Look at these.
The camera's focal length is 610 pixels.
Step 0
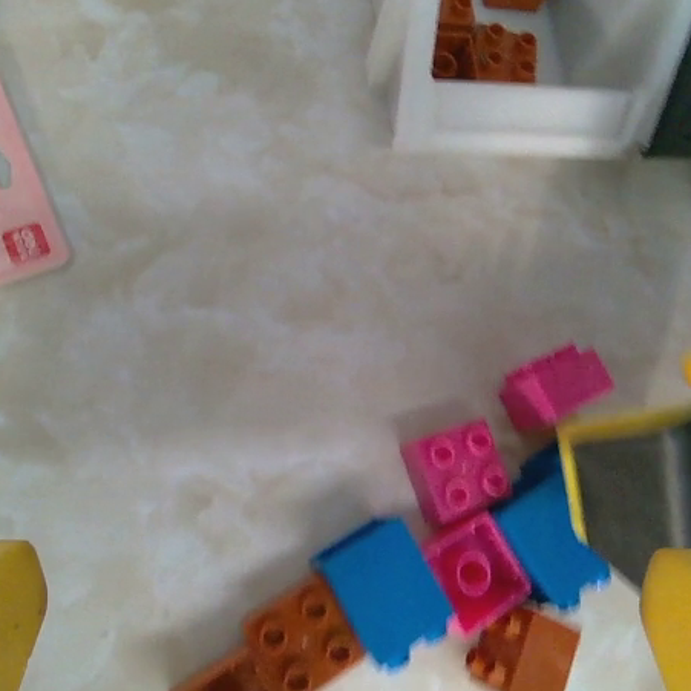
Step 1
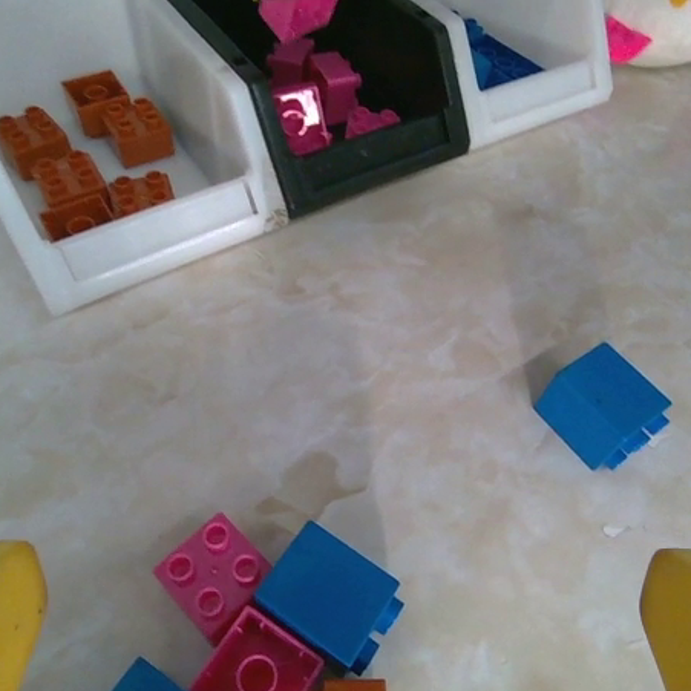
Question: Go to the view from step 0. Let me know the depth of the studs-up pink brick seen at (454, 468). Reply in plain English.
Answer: Maybe 0.228 m.

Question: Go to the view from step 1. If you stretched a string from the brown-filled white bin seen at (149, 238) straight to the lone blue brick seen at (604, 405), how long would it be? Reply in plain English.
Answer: Straight line: 0.211 m.

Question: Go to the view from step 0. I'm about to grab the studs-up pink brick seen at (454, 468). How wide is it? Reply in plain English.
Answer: 0.035 m

